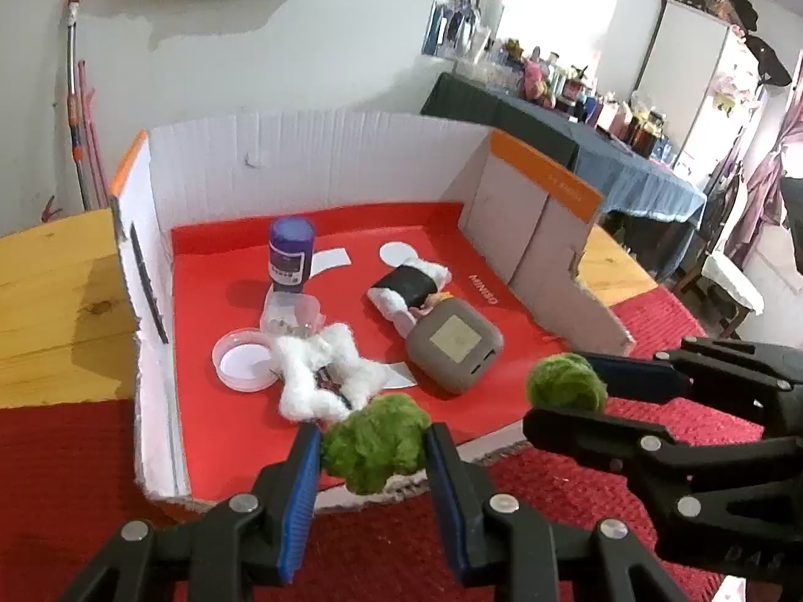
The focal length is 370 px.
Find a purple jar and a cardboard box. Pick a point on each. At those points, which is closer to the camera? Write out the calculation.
Purple jar: at (292, 233), depth ≈ 20.4 cm
Cardboard box: at (526, 217), depth ≈ 27.1 cm
Depths: 20.4 < 27.1
Answer: purple jar
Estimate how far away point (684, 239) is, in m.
1.288
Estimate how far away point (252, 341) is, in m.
0.213
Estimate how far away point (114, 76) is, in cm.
69.5
